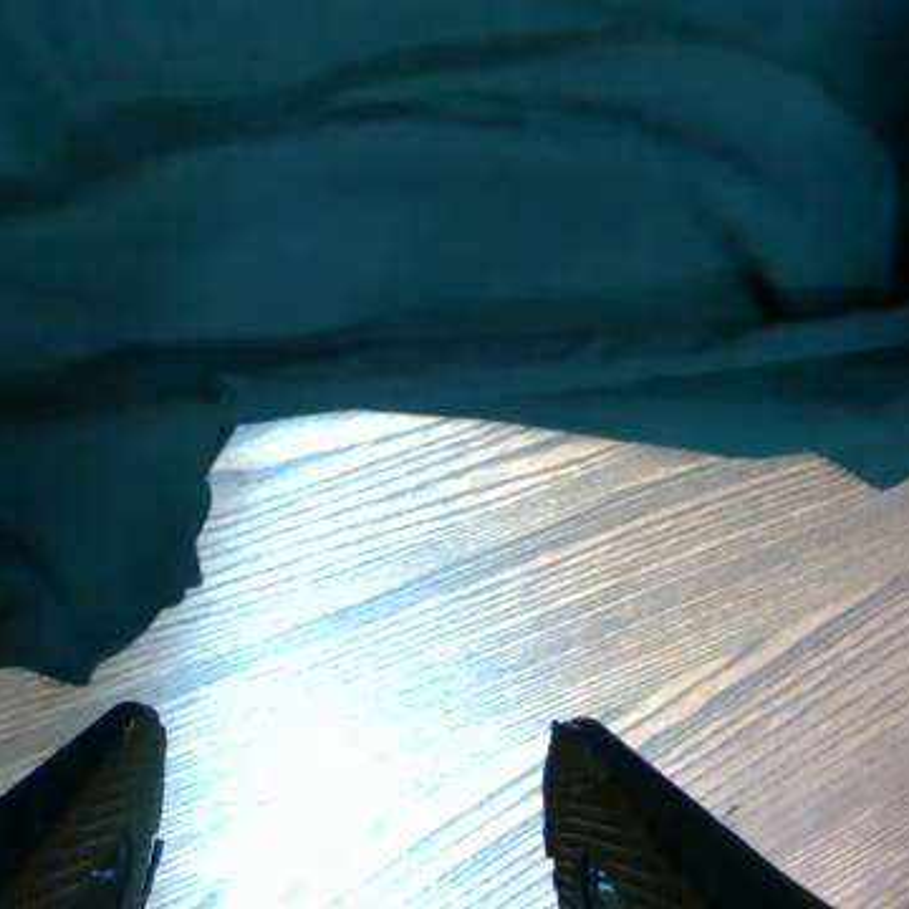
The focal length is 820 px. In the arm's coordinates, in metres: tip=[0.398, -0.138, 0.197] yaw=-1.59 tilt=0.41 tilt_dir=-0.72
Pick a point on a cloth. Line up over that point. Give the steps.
Cloth: pixel (193, 218)
Going straight down, the gripper lands at: (204, 468)
Offset right in the image ≈ -0.003 m
Offset up in the image ≈ 0.083 m
Image right, in the arm's axes = (cos(yaw), sin(yaw)) = (cos(-1.59), sin(-1.59)) = (-0.019, -1.000)
Image up, in the arm's axes = (-sin(yaw), cos(yaw)) = (1.000, -0.019)
Move = offset right * image right + offset up * image up = -0.003 * (-0.019, -1.000) + 0.083 * (1.000, -0.019) = (0.083, 0.001) m
New position = tip + move = (0.398, -0.138) + (0.083, 0.001) = (0.481, -0.137) m
Distance to move = sqrt(0.083^2 + 0.001^2) = 0.083 m
Lined up already (within 0.02 m)? 0.083 >= 0.02, so no
